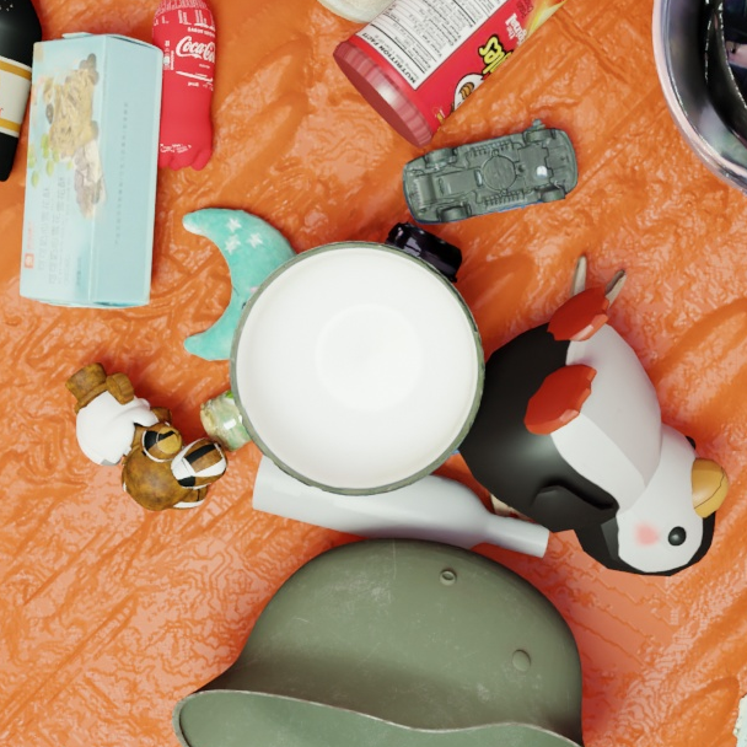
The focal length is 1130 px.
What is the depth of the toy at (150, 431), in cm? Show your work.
Endpoints: (65, 384), (207, 489)
Actual size ≈ 11.7 cm
Size in pixels = √((207 − 65)² + (489 − 384)²) = 177 px
Depth = focal length × actual size ÷ size in pixels = 1130 × 11.7 ÷ 177 = 74.7 cm
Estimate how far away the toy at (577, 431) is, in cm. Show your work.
Endpoints: (518, 334), (673, 573)
Actual size ≈ 18.6 cm
Size in pixels = √((673 − 518)² + (573 − 334)²) = 285 px
Depth = focal length × actual size ÷ size in pixels = 1130 × 18.6 ÷ 285 = 73.7 cm
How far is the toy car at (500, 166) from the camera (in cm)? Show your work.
Endpoints: (403, 194), (576, 154)
Actual size ≈ 12.0 cm
Size in pixels = √((576 − 403)² + (194 − 154)²) = 178 px
Depth = focal length × actual size ÷ size in pixels = 1130 × 12.0 ÷ 178 = 76.2 cm
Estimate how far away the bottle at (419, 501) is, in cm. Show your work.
Endpoints: (253, 494), (546, 529)
Actual size ≈ 19.9 cm
Size in pixels = √((546 − 253)² + (529 − 494)²) = 295 px
Depth = focal length × actual size ÷ size in pixels = 1130 × 19.9 ÷ 295 = 76.2 cm
